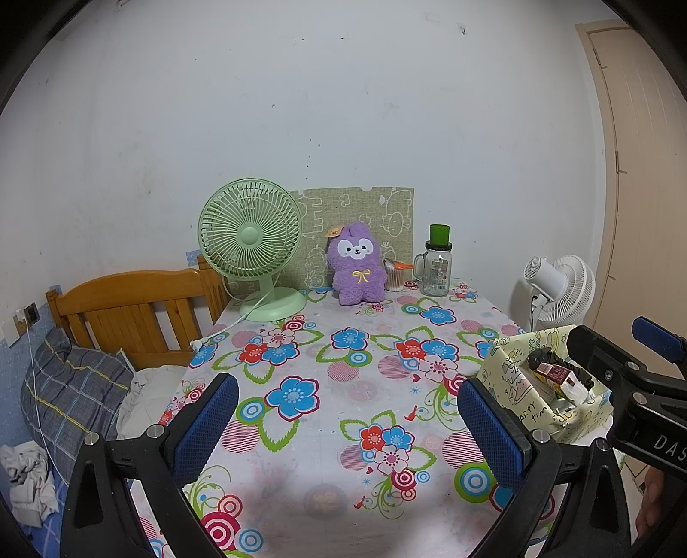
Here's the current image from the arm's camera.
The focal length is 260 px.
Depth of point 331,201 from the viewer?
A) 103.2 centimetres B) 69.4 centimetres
B
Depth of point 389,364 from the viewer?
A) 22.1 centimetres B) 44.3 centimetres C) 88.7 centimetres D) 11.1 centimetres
B
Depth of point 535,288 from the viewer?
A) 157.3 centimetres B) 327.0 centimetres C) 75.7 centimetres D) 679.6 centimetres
C
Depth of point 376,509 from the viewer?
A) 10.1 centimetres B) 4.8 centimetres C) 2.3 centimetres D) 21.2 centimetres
D
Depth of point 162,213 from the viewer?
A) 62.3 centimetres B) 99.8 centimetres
A
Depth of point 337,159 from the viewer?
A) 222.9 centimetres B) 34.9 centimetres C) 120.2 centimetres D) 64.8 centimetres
D
